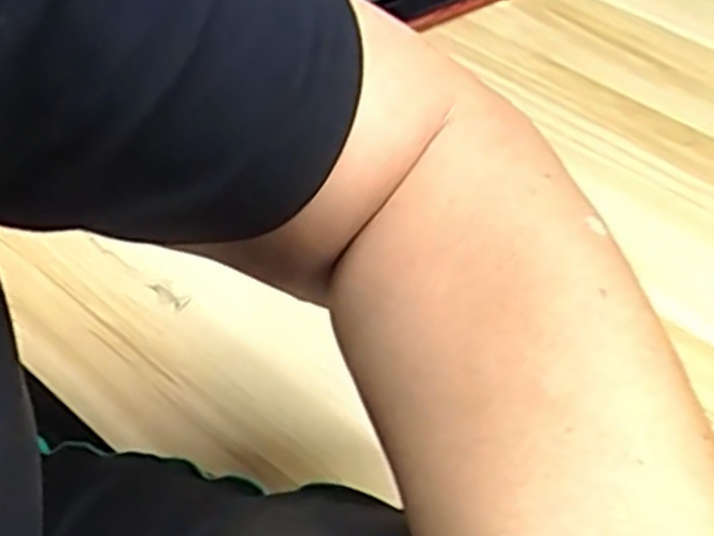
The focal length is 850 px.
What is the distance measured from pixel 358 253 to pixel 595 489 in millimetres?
87

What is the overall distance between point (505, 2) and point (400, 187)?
1.348 feet

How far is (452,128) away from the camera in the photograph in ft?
0.73

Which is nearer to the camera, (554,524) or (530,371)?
(554,524)

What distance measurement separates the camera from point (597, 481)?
0.524 feet

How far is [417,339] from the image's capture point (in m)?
0.20

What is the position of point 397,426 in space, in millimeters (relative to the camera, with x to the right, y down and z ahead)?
(9, 38, 200)

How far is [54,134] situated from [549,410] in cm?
11.9

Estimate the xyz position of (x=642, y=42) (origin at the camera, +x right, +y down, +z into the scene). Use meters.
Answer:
(0.181, -0.143, 0.568)

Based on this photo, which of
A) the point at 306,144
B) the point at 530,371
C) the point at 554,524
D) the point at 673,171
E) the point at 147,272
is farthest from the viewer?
the point at 673,171

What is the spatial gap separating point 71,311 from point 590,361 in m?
0.29

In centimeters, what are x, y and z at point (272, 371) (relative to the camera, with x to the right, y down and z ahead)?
(-3.9, 4.8, 38.4)

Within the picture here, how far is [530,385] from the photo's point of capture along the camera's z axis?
0.18m

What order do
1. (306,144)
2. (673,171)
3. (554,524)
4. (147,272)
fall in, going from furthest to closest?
1. (673,171)
2. (147,272)
3. (306,144)
4. (554,524)

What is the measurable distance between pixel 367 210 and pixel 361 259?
0.01m

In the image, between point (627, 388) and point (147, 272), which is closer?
point (627, 388)

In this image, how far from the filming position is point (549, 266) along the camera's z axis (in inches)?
7.51

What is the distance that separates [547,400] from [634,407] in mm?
16

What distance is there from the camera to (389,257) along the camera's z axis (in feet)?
0.70

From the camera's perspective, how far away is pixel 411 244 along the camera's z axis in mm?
210

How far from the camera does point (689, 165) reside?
49.7cm

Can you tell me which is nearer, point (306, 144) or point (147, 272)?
point (306, 144)

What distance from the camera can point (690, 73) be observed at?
550 mm
